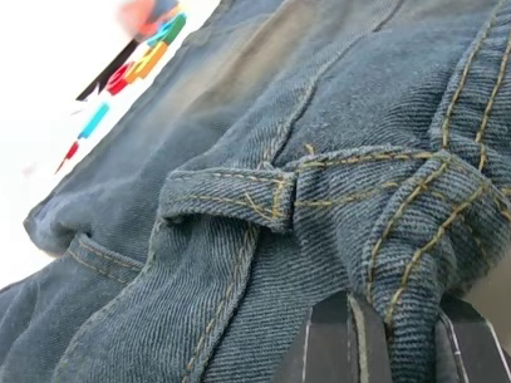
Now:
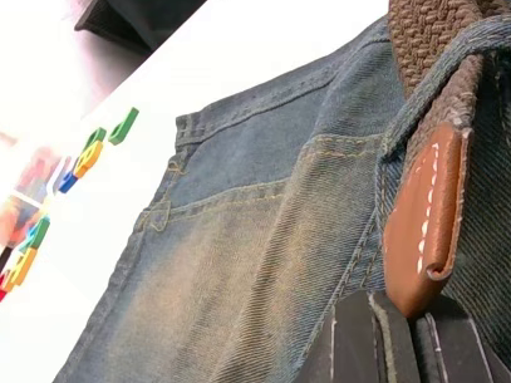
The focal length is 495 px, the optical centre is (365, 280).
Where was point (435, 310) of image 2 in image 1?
on the gripper
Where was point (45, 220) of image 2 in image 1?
[182, 17]
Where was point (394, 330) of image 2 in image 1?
on the gripper
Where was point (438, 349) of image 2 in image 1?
on the gripper
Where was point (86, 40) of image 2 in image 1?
out of view
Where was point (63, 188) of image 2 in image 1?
out of view
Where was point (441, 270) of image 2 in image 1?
moved
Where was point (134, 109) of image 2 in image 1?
out of view
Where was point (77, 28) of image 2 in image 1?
out of view
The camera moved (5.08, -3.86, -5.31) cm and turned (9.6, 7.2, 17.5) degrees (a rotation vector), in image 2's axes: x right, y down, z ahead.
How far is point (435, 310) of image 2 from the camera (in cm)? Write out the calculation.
In image 1: it moves with the camera, so can't triangulate
Estimated depth ~ 8.0 cm
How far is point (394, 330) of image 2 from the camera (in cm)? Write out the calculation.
In image 1: it moves with the camera, so can't triangulate
Estimated depth ~ 7.4 cm
